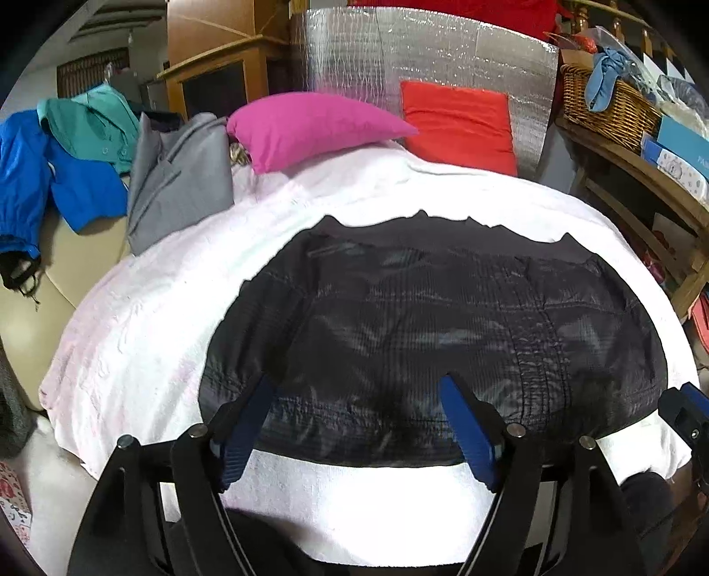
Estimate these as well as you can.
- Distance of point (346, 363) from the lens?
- approximately 19.5 cm
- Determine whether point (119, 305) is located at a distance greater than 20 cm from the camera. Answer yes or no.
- yes
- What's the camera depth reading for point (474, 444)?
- approximately 7.3 cm
